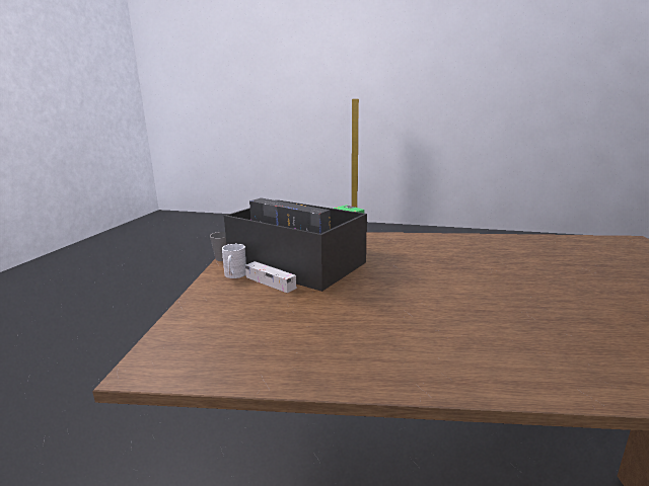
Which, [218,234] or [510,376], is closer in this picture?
[510,376]

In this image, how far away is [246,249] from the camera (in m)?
1.293

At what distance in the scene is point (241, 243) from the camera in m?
1.298

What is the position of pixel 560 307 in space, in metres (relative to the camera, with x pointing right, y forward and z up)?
(0.611, 1.057, -0.167)

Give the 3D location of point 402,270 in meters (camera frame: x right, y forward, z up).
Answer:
(0.246, 1.296, -0.089)

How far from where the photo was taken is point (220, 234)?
4.669 ft

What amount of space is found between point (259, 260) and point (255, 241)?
6.3 cm

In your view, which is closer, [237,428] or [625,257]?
[625,257]

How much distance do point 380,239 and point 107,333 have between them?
1.819 meters

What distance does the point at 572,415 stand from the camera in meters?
0.701

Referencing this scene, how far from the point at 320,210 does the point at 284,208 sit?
0.394 feet

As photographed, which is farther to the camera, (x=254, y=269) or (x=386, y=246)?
(x=386, y=246)

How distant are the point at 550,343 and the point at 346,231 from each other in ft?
1.951

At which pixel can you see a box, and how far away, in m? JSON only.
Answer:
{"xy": [271, 276], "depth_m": 1.182}

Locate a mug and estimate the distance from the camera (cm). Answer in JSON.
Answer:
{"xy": [234, 260], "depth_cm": 123.9}

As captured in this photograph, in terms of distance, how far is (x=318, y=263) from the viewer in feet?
3.741

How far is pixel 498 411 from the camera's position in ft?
2.334

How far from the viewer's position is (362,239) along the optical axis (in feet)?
4.310

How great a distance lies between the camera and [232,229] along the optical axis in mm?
1304
